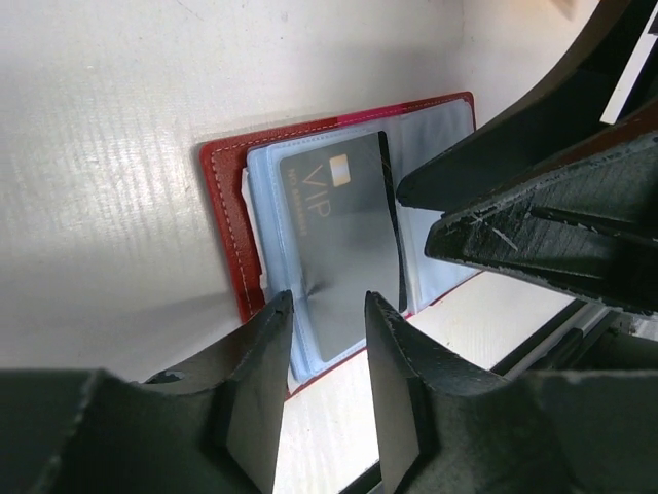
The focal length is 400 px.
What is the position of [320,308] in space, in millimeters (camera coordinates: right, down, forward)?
(-5, 22, 163)

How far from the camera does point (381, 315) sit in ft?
0.38

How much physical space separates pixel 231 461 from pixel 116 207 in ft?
0.27

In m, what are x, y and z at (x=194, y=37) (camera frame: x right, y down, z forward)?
(-0.042, -0.066, 0.123)

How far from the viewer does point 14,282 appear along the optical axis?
10.2cm

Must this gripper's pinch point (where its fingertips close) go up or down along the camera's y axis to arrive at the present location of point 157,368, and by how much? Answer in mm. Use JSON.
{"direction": "down", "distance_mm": 20}

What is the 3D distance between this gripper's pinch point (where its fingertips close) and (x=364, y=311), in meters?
0.03

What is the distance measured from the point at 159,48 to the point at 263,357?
0.307 ft

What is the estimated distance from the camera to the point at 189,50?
122mm

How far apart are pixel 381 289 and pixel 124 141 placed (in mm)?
119

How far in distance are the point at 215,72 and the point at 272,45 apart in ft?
0.08

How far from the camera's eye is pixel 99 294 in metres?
0.12

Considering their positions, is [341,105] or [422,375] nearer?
[422,375]

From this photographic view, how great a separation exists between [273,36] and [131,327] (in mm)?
108

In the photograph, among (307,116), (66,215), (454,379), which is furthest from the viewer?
(307,116)

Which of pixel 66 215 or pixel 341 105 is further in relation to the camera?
pixel 341 105

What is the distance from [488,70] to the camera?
230mm

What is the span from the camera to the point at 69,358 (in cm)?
11.2

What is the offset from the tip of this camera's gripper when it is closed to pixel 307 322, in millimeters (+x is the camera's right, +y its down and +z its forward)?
(-8, 10, 11)

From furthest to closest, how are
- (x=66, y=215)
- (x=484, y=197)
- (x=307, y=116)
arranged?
(x=307, y=116), (x=484, y=197), (x=66, y=215)

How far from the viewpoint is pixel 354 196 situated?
0.550 feet

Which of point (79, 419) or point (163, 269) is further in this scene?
point (163, 269)

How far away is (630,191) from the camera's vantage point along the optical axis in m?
0.12

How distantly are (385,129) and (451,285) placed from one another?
0.10 m

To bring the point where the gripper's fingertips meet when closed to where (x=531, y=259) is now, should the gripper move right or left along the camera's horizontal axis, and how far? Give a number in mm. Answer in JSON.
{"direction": "right", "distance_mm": 69}

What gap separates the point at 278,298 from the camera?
13.6 cm

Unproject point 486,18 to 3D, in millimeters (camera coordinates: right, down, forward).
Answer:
(87, -131, 223)
